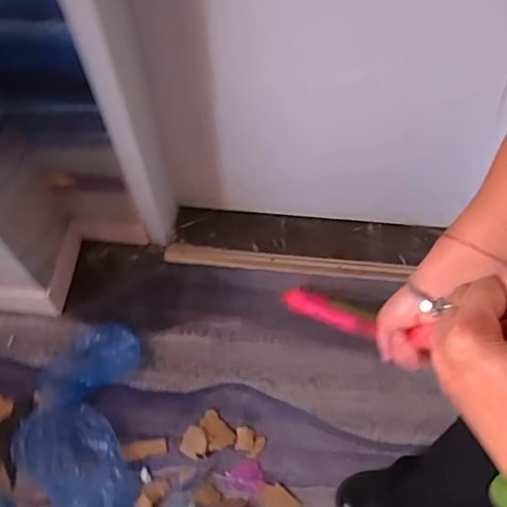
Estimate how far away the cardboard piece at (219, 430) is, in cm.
119.4
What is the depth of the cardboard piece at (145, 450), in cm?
117.8
